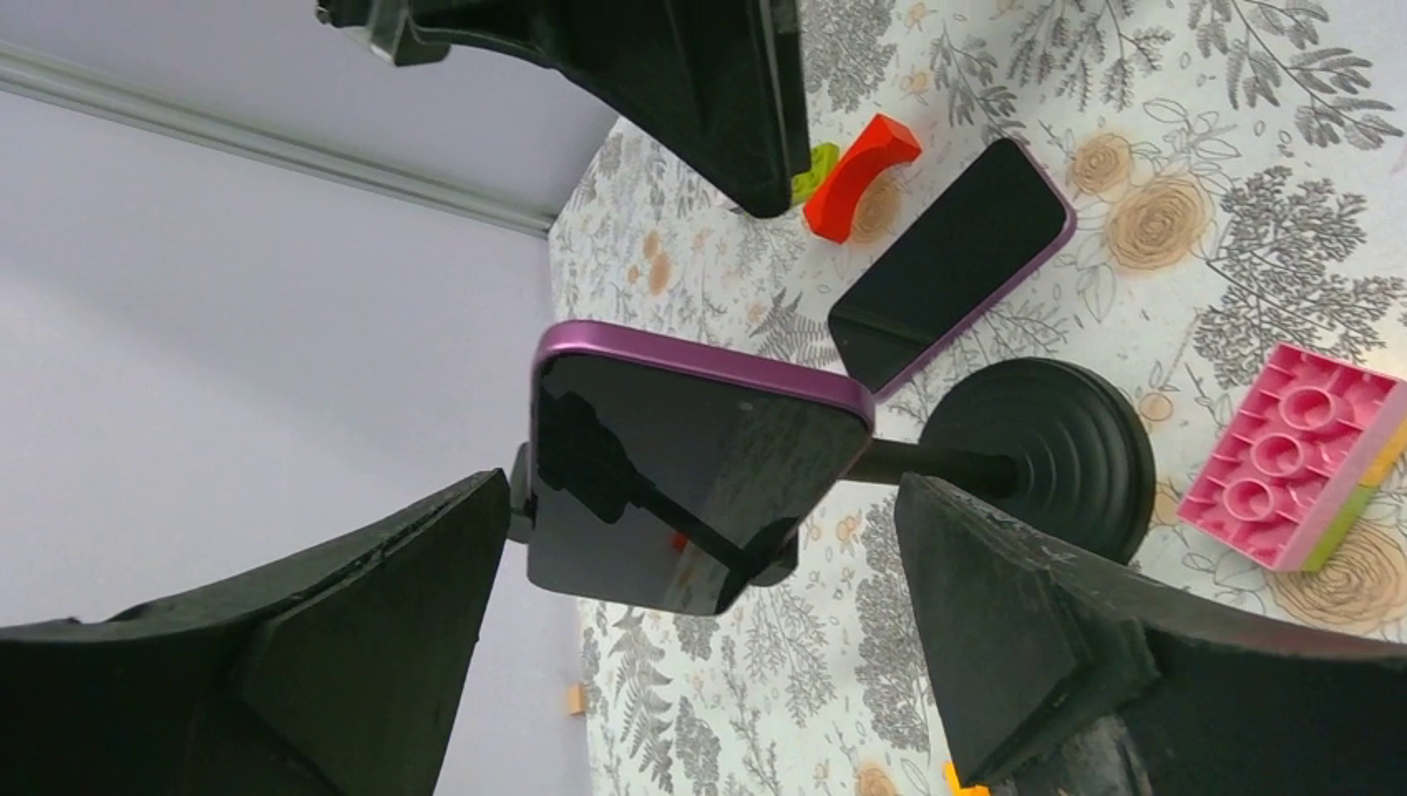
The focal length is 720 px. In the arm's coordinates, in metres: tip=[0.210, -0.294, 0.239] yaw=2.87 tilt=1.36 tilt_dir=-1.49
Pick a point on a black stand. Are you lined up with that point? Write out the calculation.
Black stand: pixel (1032, 440)
Going straight down, the gripper lands at: (1204, 549)
Error right in the image ≈ -0.054 m
Error up in the image ≈ 0.050 m
Image right, in the arm's axes = (cos(yaw), sin(yaw)) = (cos(2.87), sin(2.87)) = (-0.963, 0.268)
Image up, in the arm's axes = (-sin(yaw), cos(yaw)) = (-0.268, -0.963)
Move = error right × image right + error up × image up = -0.054 × (-0.963, 0.268) + 0.050 × (-0.268, -0.963) = (0.039, -0.063) m
Goal = tip + move = (0.210, -0.294) + (0.039, -0.063) = (0.249, -0.357) m
Distance to move = √(0.039² + (-0.063)²) = 0.074 m
Lined up (within 0.02 m)? 0.074 ≥ 0.02, so no
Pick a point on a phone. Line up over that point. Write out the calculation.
Phone: pixel (994, 228)
Going straight down, the gripper lands at: (1204, 549)
Error right in the image ≈ -0.060 m
Error up in the image ≈ 0.161 m
Image right, in the arm's axes = (cos(yaw), sin(yaw)) = (cos(2.87), sin(2.87)) = (-0.963, 0.268)
Image up, in the arm's axes = (-sin(yaw), cos(yaw)) = (-0.268, -0.963)
Move = error right × image right + error up × image up = -0.060 × (-0.963, 0.268) + 0.161 × (-0.268, -0.963) = (0.015, -0.171) m
Goal = tip + move = (0.210, -0.294) + (0.015, -0.171) = (0.225, -0.465) m
Distance to move = √(0.015² + (-0.171)²) = 0.172 m
Lined up already (within 0.02 m)? 0.172 ≥ 0.02, so no
